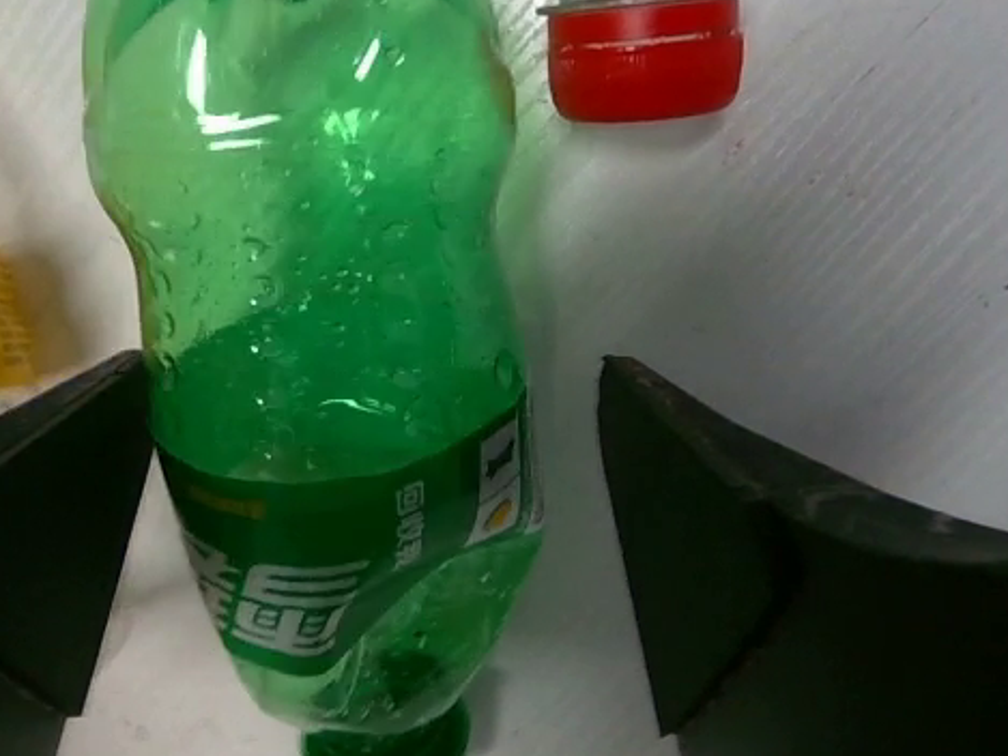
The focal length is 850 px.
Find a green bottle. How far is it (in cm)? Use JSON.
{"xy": [299, 110], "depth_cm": 10.9}
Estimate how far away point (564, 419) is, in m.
0.161
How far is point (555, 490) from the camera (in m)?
0.163
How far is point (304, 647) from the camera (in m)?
0.120
